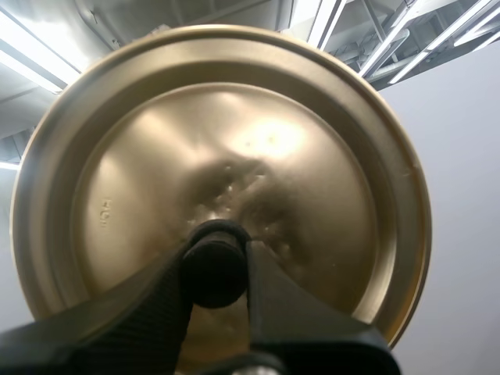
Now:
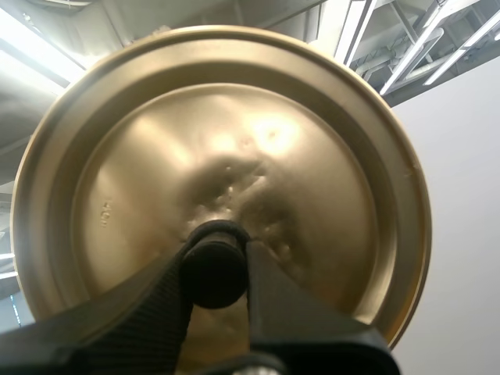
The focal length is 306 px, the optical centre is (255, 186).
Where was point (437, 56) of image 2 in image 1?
[402, 56]
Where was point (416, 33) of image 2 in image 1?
[384, 32]
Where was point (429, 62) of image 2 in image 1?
[394, 61]
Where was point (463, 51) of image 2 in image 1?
[426, 53]
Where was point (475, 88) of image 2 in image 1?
[438, 86]
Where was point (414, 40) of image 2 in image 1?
[382, 38]
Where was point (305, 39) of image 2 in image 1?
[277, 27]
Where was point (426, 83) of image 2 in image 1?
[391, 81]
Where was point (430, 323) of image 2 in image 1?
hidden
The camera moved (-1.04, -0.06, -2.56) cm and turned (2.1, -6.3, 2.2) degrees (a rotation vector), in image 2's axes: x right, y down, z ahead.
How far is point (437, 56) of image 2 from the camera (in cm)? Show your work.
In image 1: (402, 56)
Lens distortion: small
With the camera's turn undone = (402, 56) rotated by (-2.1, 6.3, -2.2) degrees = (438, 55)
Disparity in x = 438 - 437 = 1 px, too small to triangulate
Depth by eye ~ 487.0 cm
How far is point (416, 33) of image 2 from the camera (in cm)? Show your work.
In image 1: (384, 32)
Lens distortion: small
With the camera's turn undone = (384, 32) rotated by (-2.1, 6.3, -2.2) degrees = (417, 32)
Disparity in x = 417 - 416 = 1 px, too small to triangulate
Depth by eye ~ 408.5 cm
